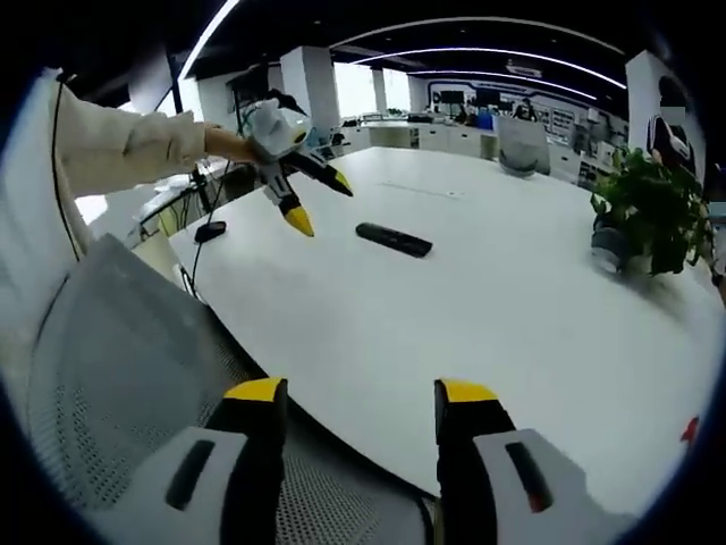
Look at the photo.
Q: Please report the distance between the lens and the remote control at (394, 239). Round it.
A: Approximately 0.41 m.
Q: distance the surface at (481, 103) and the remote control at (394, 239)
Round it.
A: That's roughly 5.46 m.
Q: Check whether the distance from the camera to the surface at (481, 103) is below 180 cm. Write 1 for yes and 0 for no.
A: 0
